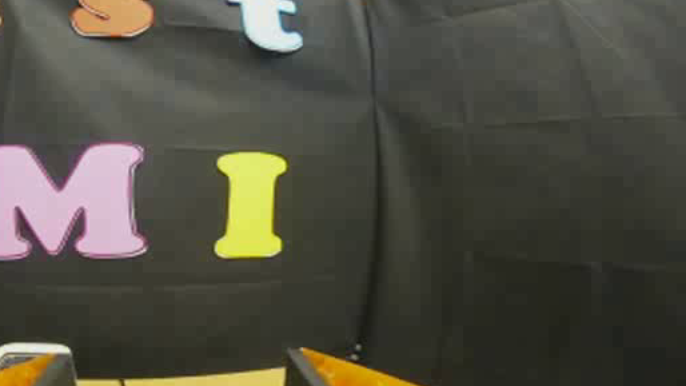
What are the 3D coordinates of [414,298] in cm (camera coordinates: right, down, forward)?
(19.4, 27.8, 95.1)

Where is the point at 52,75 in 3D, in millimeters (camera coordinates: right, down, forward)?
(-539, -284, 612)

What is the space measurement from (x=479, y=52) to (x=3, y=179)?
109.1 centimetres

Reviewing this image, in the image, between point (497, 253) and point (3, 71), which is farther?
point (497, 253)

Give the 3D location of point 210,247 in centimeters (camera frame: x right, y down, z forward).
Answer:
(-27.2, 12.9, 79.6)

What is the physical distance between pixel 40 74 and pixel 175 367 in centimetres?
77.2

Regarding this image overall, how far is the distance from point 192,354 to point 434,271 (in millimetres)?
593

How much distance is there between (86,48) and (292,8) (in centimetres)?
52.6

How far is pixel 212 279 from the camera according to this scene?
0.799 metres

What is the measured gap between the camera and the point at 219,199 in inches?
31.92

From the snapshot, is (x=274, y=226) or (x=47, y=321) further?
(x=274, y=226)

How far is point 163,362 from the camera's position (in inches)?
28.79

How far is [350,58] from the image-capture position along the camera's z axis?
1.029 m

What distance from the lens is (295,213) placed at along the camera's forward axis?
0.913 meters

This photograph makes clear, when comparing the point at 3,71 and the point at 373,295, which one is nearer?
the point at 3,71

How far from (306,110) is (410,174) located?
1.004 ft

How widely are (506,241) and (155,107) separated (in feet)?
2.661

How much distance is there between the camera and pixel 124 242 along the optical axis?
2.276ft

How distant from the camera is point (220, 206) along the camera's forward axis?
2.662 feet

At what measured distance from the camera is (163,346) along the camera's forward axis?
0.732 m

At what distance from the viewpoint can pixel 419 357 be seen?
90.9 centimetres
